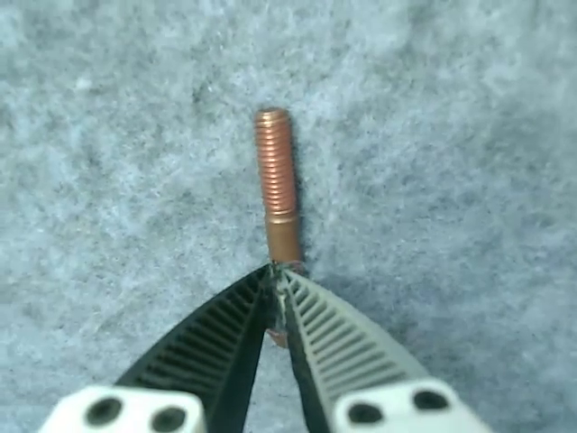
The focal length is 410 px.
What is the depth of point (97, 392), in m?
0.07
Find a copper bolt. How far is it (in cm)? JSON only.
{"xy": [271, 121], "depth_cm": 10.0}
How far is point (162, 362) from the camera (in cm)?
8.9
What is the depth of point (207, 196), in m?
0.12
